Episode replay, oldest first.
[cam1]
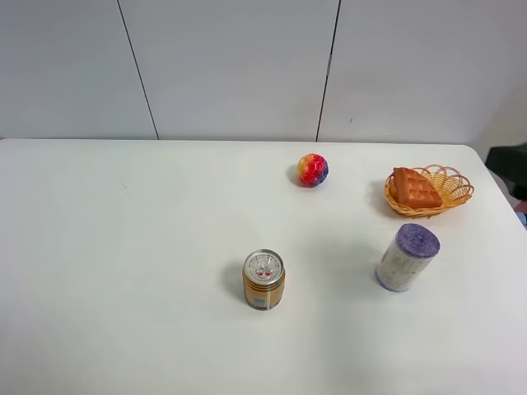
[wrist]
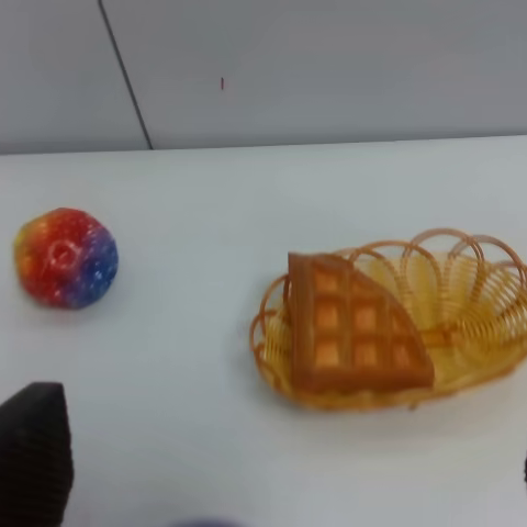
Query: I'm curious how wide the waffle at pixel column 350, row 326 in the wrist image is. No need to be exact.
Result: 7 centimetres
